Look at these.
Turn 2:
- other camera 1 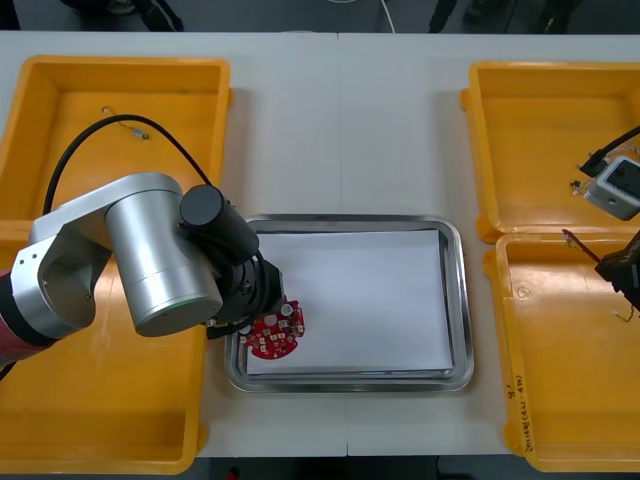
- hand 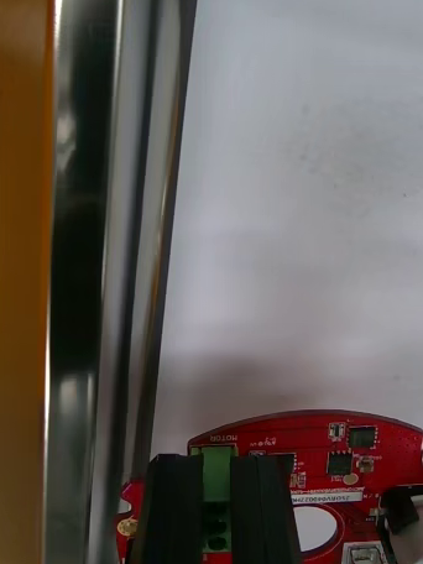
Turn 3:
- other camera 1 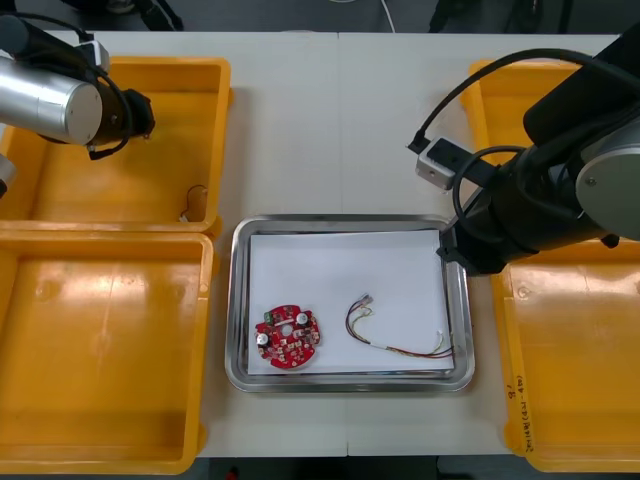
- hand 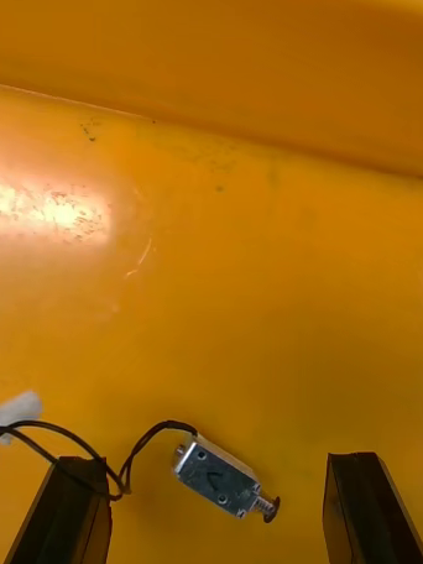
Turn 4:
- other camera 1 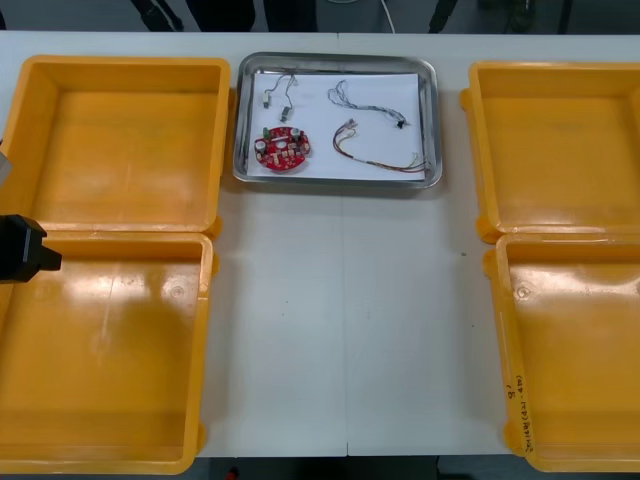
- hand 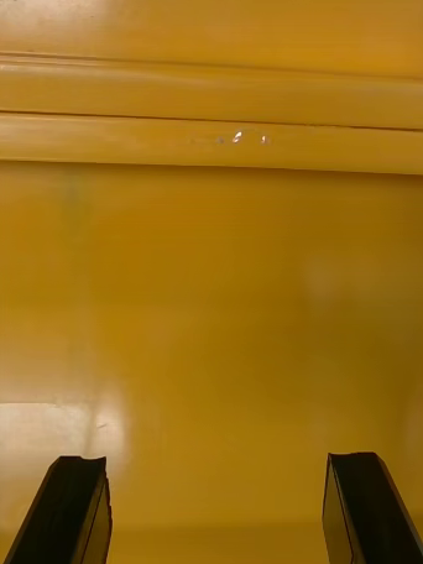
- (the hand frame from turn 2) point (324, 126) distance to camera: 11.1 cm.
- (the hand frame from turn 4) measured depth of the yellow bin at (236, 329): 25.9 cm.
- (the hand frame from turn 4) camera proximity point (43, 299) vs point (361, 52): Point (361, 52).
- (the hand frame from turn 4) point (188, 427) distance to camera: 27.9 cm.
